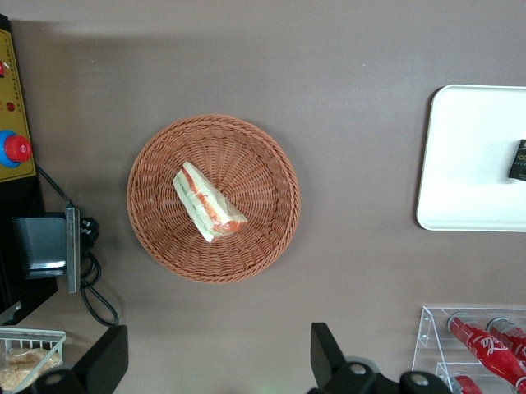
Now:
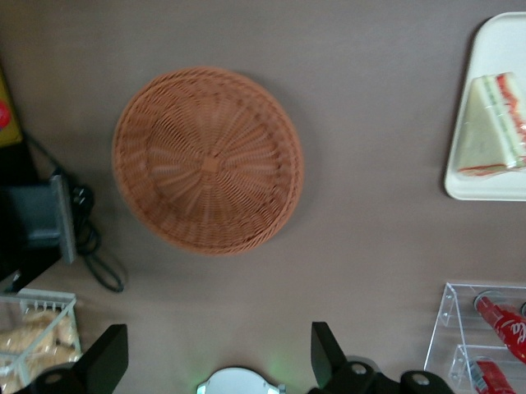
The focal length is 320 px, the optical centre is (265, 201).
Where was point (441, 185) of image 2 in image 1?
[414, 218]
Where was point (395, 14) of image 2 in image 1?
[371, 80]
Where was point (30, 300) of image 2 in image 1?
[15, 338]
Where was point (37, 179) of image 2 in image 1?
[44, 211]
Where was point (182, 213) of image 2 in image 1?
[186, 244]
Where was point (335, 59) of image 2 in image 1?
[325, 112]
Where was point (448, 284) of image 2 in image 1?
[424, 307]
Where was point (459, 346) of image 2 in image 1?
[439, 364]
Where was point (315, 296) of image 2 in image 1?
[307, 324]
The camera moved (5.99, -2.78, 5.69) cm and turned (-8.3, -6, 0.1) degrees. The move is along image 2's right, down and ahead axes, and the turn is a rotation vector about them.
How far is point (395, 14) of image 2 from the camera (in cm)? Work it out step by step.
Match in image 1: (371, 80)
Lens distortion: small
Corrected for the turn = (371, 80) rotated by (8.3, 6, -0.1) degrees = (419, 16)
Parallax in x = 419 - 395 = 24 px
Pixels from centre = 419 - 265 = 154 px
Depth = (focal length × move right - pixels from centre × move ahead) / parallax = (320 × 5.99 - 154 × 5.69) / 24 = (1916.8 - 876.26) / 24 = 1040.54 / 24 = 43.4 cm
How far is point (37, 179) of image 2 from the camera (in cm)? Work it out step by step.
Match in image 1: (44, 211)
Lens distortion: small
Corrected for the turn = (44, 211) rotated by (8.3, 6, -0.1) degrees = (89, 166)
Parallax in x = 89 - 37 = 52 px
Pixels from centre = 89 - 265 = -176 px
Depth = (focal length × move right - pixels from centre × move ahead) / parallax = (320 × 5.99 - (-176) × 5.69) / 52 = (1916.8 - (-1001.44)) / 52 = 2918.24 / 52 = 56.1 cm
